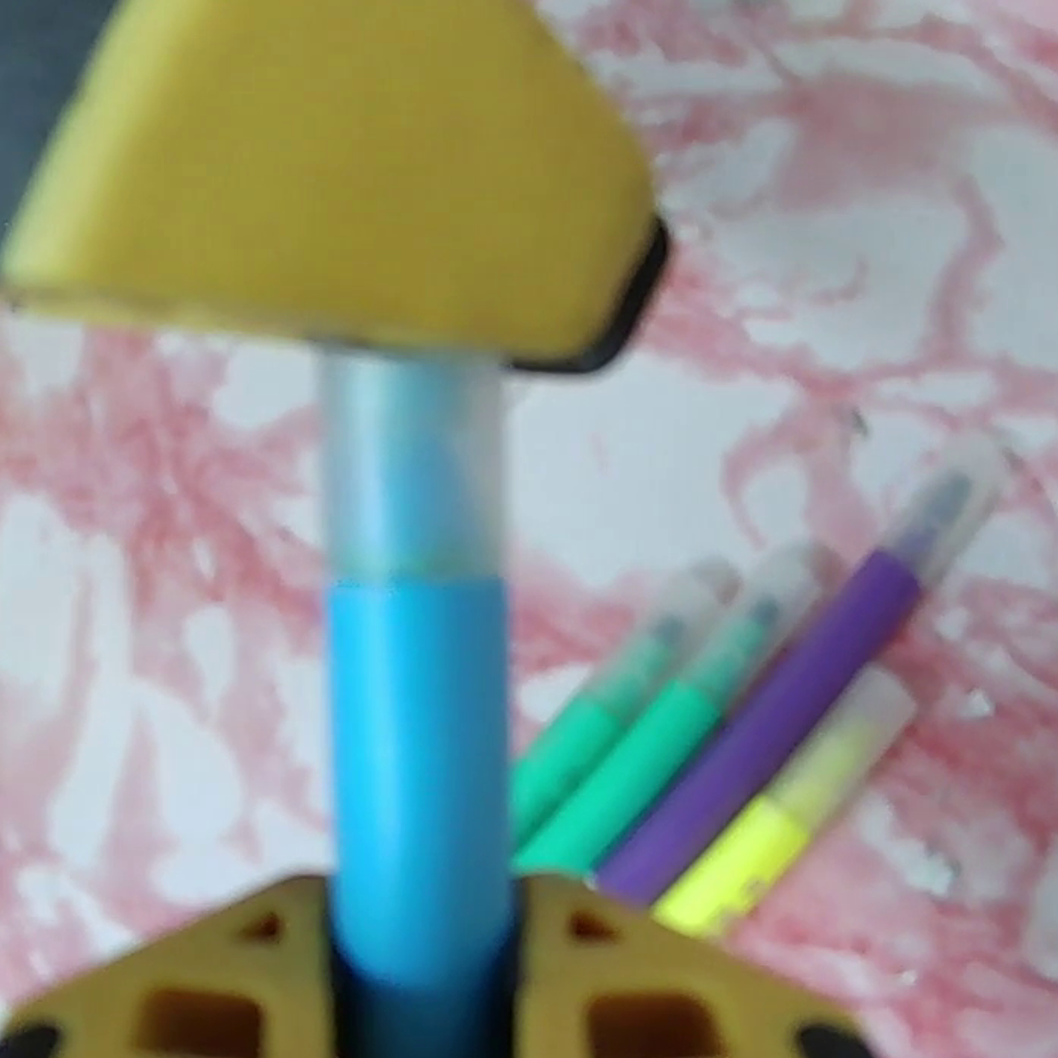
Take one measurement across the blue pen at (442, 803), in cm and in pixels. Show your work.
Real size: about 1.4 cm
Edge pixels: (331, 805), (507, 802)
Apparent size = sqrt((507 - 331)^2 + (805 - 802)^2) = 176 px
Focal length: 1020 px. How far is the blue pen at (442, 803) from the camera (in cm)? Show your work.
Distance = focal length * real size / apparent size = 1020 * 1.4 / 176 = 8.1 cm
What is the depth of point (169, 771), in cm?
26.6
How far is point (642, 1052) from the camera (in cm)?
7.1
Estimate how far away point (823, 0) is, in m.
0.289
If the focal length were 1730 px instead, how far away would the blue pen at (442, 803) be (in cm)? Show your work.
Distance = focal length * real size / apparent size = 1730 * 1.4 / 176 = 13.8 cm
